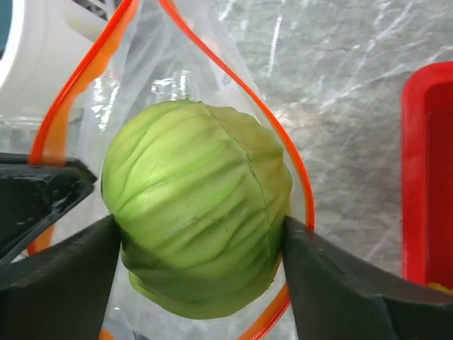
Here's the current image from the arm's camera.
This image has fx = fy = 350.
### Need the left-right offset of the red tray located at (443, 167) wrt the fingertips. (Unit: millimetres)
192 to the right

### Give the along-axis distance from the fingertip plane to the red tray located at (443, 167). (Unit: millimetres) Leave out the unit.
107

### What distance lies between the green cabbage located at (197, 175) and the tips of the gripper (millimetres)? Leave out the unit.
35

